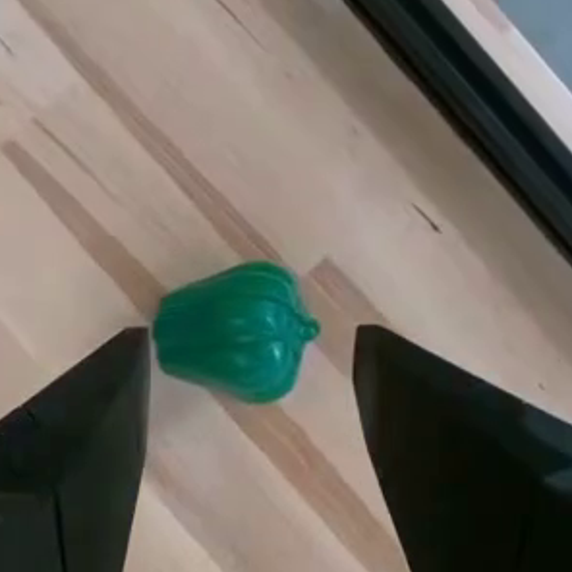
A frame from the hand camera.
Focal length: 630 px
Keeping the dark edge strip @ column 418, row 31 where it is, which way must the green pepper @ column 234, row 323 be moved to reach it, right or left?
Right.
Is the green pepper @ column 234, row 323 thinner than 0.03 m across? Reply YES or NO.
NO.
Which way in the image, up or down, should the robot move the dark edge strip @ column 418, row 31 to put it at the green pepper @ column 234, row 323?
Down.
